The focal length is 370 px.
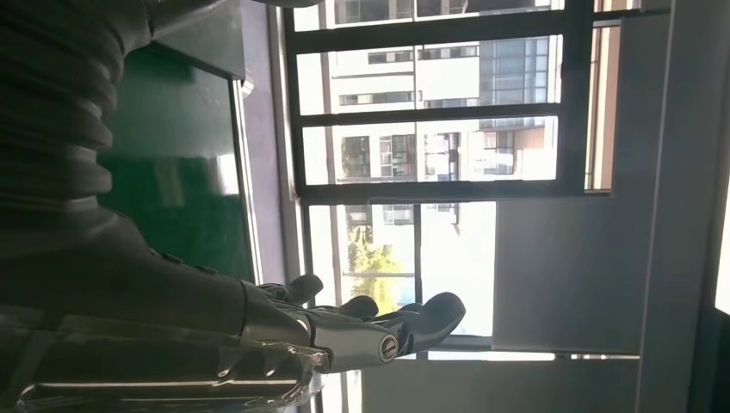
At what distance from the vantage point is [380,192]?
2.98 meters

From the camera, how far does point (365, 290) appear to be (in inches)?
127.55
